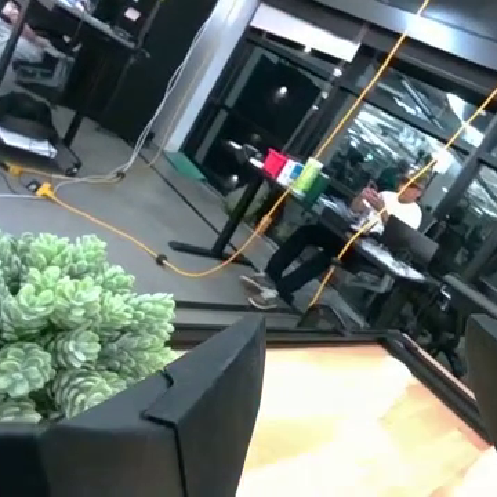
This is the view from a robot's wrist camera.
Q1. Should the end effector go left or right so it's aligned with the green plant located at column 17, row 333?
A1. left

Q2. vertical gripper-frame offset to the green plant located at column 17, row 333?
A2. 34 millimeters down

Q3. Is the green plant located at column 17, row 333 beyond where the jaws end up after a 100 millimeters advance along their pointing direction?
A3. no

